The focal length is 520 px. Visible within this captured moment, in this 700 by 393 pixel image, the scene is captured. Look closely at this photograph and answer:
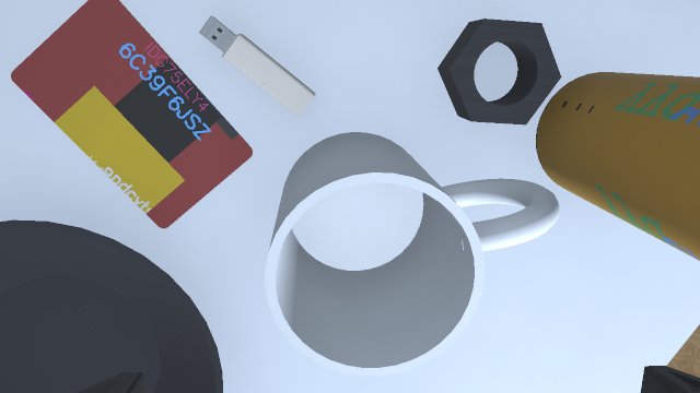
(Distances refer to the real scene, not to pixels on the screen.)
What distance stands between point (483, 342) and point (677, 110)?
0.15 m

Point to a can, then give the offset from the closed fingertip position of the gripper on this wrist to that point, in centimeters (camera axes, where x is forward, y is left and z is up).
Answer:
(629,150), offset (4.8, -7.6, 5.4)

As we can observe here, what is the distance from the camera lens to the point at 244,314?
24.2cm

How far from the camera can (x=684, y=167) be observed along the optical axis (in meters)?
0.14

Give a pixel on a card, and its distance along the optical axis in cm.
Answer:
[131,110], 21.4 cm

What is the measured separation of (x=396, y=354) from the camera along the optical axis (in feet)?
0.55

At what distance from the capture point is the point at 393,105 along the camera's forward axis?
0.22m

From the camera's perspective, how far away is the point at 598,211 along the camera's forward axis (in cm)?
24.0

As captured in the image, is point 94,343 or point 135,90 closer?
point 135,90

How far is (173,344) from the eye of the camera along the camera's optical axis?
0.23m

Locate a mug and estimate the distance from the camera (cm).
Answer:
(385,253), 23.4 cm

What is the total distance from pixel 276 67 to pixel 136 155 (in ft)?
0.23

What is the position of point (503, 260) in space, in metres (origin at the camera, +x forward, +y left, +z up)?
(0.243, -0.072, -0.030)

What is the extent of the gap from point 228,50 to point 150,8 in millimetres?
37

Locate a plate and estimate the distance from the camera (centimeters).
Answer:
(94, 316), 23.3 centimeters

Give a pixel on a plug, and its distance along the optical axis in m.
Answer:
(258, 67), 0.202 m

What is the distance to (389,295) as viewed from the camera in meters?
0.21

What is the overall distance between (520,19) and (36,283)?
0.23m

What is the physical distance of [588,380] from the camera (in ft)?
0.86

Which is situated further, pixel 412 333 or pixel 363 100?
pixel 363 100

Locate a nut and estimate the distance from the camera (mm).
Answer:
(527,80), 210 mm

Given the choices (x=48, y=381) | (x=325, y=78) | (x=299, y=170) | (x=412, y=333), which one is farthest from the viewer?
(x=48, y=381)

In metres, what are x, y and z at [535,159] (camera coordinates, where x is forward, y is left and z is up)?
(0.232, -0.082, 0.016)
